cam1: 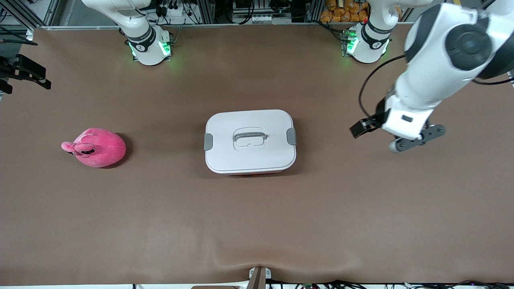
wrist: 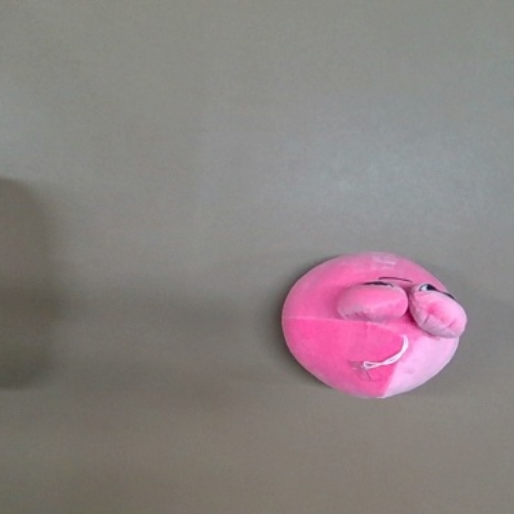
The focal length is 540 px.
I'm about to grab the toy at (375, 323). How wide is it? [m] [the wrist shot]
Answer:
0.164 m.
